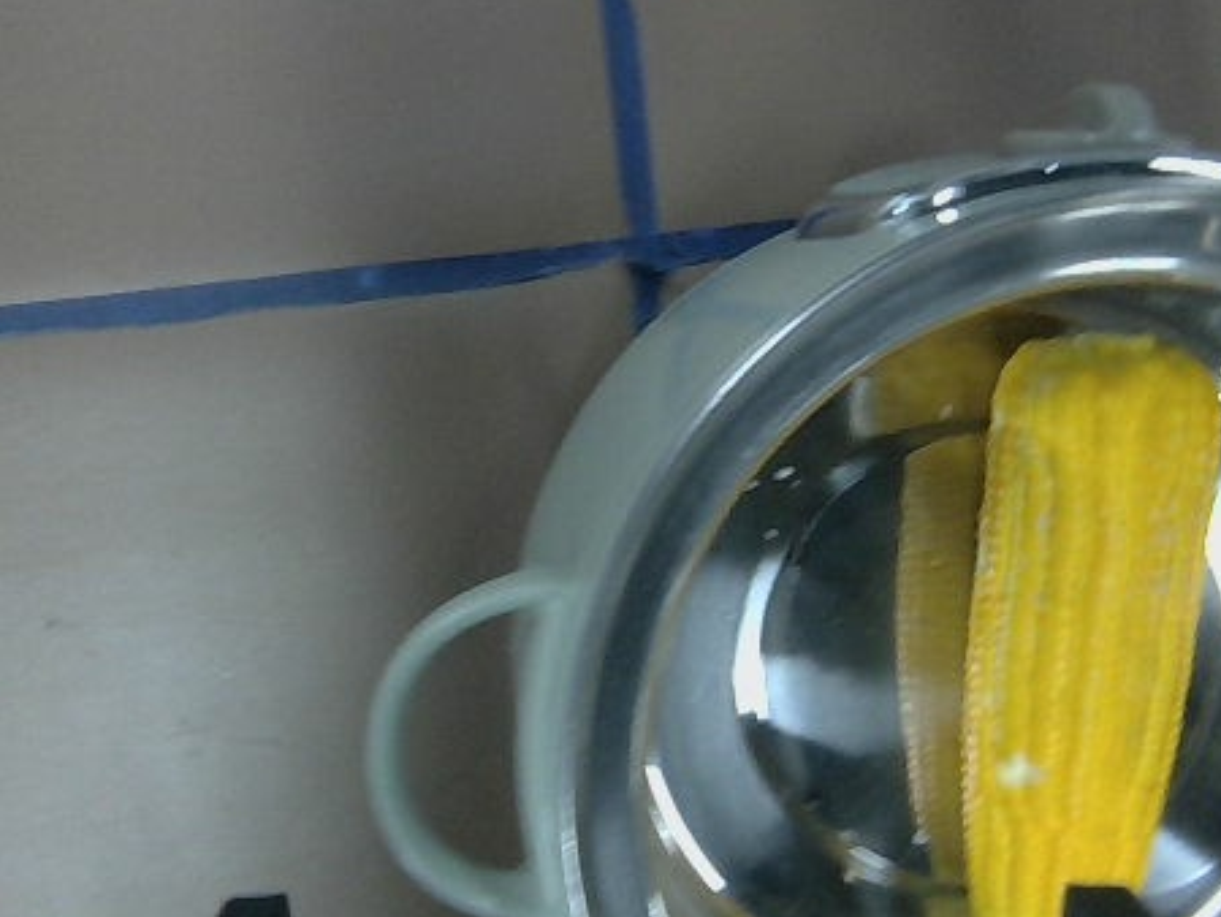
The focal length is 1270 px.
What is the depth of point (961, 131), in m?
0.352
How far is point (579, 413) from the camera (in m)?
0.356
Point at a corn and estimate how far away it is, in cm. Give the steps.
Location: (1108, 424)
Opposite edges: (967, 679), (1185, 704)
Span in the image = √((1185 − 967)² + (704 − 679)²) = 219 px
True span ≈ 5.1 cm
Depth = focal length × true span ÷ span in the image = 1270 × 5.1 ÷ 219 = 29.6 cm
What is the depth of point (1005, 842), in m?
0.310
